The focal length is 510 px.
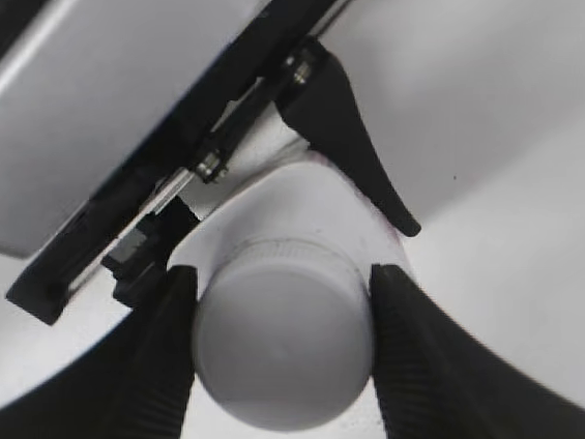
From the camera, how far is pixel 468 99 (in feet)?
0.701

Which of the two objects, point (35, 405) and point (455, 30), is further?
point (455, 30)

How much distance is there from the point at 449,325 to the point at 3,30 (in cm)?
8.4

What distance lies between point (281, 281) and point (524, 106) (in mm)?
158

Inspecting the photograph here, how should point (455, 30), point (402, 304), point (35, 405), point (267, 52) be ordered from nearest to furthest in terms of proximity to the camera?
point (35, 405)
point (402, 304)
point (267, 52)
point (455, 30)

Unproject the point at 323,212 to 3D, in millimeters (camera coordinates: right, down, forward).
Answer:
(8, -2, 127)

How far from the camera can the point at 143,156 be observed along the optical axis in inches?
5.01

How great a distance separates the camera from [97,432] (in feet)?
0.206

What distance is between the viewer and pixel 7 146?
2.95 inches

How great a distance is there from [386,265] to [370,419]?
16.2 cm

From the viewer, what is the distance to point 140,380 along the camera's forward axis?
7.7 cm

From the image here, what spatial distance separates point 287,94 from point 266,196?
1.42 inches

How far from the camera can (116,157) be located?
81 mm

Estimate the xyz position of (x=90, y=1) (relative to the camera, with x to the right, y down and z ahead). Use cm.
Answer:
(-2.7, -3.0, 6.8)

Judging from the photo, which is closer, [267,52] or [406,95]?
[267,52]

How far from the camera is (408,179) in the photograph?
0.224 m

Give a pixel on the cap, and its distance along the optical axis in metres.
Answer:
[282,350], 0.107 metres

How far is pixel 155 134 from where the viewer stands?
0.125 meters
